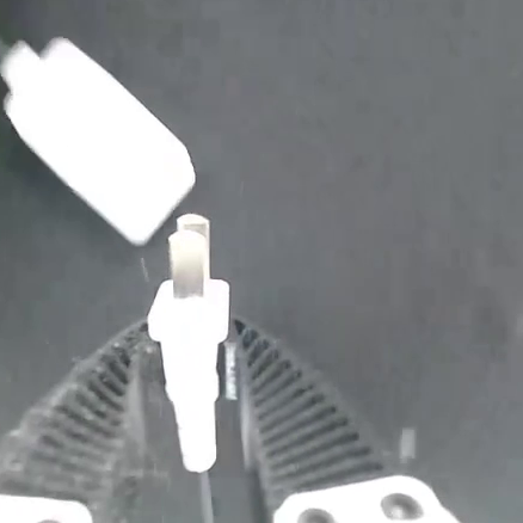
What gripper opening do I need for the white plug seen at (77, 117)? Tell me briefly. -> Edge to edge, the white plug seen at (77, 117) spans 3.4 centimetres.
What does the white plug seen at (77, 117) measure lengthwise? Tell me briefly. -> The longest measurement of the white plug seen at (77, 117) is around 6.8 centimetres.
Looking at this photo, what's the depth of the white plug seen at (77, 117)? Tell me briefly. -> The depth of the white plug seen at (77, 117) is 15.3 centimetres.
